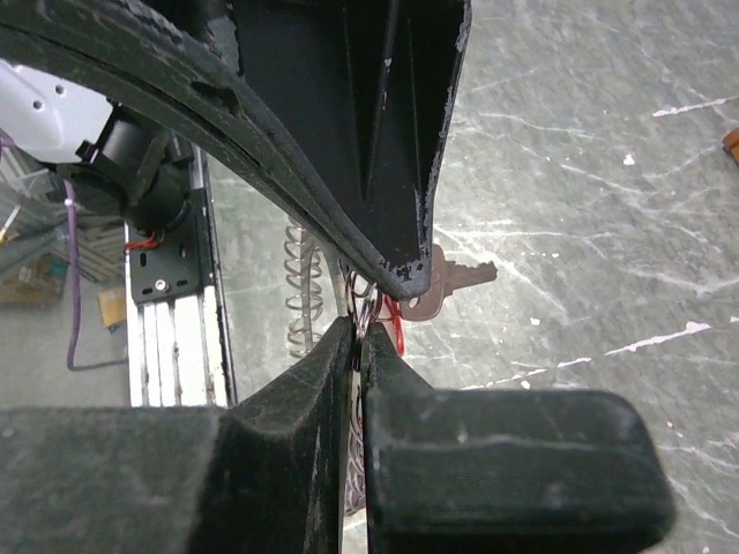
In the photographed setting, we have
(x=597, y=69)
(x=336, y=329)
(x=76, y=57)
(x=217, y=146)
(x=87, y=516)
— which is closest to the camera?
(x=87, y=516)

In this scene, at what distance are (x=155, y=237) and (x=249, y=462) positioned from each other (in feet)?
1.561

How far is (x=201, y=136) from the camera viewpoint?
3.96 inches

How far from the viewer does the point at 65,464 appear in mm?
31

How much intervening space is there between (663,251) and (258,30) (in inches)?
18.11

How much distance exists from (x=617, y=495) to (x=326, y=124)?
0.086 m

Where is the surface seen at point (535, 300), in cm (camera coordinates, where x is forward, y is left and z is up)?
(42.5, -14.7, -2.5)

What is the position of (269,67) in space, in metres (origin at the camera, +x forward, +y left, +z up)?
(0.083, 0.020, 0.038)

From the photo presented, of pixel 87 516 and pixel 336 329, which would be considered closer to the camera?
pixel 87 516

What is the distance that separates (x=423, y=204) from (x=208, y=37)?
70 mm

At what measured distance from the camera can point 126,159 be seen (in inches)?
13.84

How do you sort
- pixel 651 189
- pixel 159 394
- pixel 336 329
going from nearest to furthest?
pixel 336 329 < pixel 159 394 < pixel 651 189

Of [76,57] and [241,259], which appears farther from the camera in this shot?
[241,259]

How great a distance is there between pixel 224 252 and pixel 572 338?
1.138 feet

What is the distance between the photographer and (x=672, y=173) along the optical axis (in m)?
0.459

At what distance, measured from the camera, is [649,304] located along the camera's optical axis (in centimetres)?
41.7

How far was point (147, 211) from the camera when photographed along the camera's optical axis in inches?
16.76

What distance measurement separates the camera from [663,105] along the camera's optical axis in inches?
19.13

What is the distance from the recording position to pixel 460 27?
0.342 feet

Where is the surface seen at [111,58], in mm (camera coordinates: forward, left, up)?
(74, 44, 36)

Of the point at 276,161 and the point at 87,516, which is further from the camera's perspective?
the point at 276,161

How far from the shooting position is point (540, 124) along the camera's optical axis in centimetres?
48.8

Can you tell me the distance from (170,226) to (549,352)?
1.272 ft
